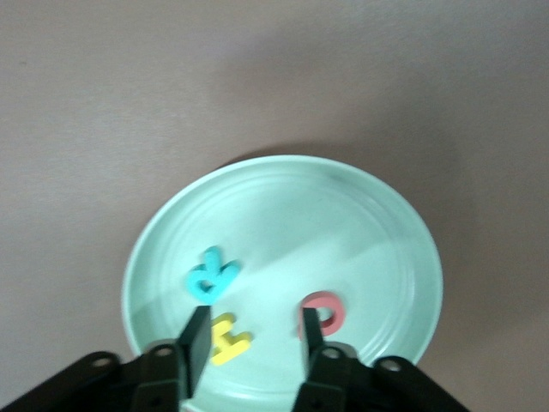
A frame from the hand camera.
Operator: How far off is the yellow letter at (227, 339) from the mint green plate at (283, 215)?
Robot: 9.8 centimetres
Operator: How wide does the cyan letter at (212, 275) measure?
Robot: 2.5 centimetres
